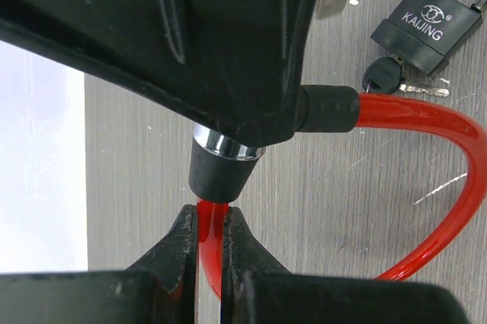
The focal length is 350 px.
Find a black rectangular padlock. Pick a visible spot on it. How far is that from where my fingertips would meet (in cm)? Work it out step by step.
Where the fingertips would meet: pixel (206, 215), depth ≈ 14.9 cm
Black rectangular padlock: pixel (427, 28), depth ≈ 24.4 cm
Forward = object depth - fingertip depth = 24.4 - 14.9 = 9.5 cm
Right of the fingertips ≈ 15.5 cm
Down from the fingertips ≈ -12.1 cm
Distance = √(forward² + right² + down²) = √(9.5² + 15.5² + (-12.1)²) = 21.8 cm
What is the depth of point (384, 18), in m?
0.288
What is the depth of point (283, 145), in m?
0.365
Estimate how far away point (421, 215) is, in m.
0.280
